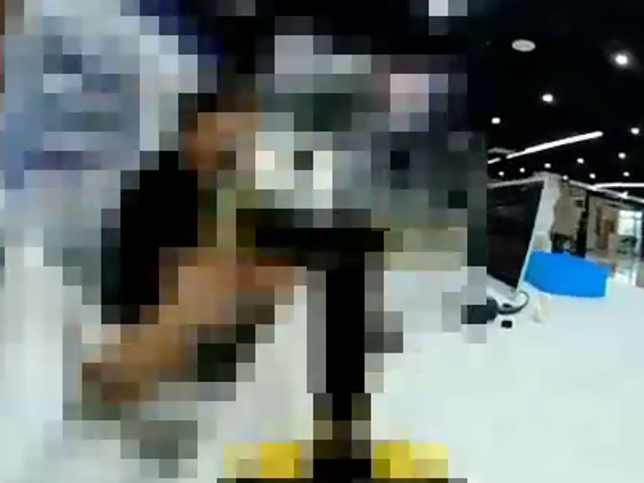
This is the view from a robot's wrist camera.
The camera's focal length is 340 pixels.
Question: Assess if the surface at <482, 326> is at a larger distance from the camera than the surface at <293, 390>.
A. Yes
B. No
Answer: A

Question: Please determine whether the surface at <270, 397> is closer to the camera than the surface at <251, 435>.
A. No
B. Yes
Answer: A

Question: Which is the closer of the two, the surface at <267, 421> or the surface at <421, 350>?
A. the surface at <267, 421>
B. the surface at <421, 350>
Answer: A

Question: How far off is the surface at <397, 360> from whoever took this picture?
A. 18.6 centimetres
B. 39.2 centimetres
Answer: B

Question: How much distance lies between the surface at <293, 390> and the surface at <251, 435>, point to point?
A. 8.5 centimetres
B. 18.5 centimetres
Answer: A

